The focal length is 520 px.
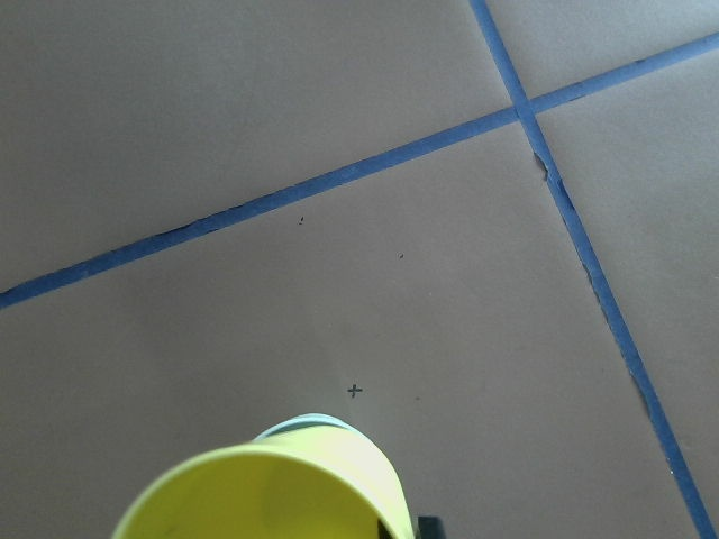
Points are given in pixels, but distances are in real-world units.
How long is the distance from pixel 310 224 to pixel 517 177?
0.133 meters

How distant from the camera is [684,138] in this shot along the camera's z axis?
0.337 metres

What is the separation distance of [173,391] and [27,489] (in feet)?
0.307

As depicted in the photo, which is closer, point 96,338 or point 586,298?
point 96,338

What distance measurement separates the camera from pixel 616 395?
1.031 ft

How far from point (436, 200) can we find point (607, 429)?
172mm

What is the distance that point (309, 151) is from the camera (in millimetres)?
319

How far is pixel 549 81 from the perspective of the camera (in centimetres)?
33.5

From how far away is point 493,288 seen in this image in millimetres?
317

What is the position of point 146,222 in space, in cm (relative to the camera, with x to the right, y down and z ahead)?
(-12.7, -2.7, 30.7)

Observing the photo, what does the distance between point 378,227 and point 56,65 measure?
218 millimetres

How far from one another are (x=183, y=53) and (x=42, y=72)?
0.279 ft

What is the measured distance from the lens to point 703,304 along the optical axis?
0.325m

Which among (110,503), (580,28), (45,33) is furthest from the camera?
(580,28)

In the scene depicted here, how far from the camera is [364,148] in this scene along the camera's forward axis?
321mm

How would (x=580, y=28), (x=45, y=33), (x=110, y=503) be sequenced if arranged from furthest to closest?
(x=580, y=28), (x=45, y=33), (x=110, y=503)

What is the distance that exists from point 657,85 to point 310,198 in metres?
0.240

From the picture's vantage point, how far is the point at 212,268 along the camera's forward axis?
1.005ft

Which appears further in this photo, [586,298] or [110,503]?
[586,298]

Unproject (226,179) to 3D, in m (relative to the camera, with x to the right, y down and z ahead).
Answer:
(-0.081, -0.054, 0.313)

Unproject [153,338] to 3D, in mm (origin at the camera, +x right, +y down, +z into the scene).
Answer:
(-120, 41, 299)

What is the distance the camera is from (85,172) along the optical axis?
0.308 meters
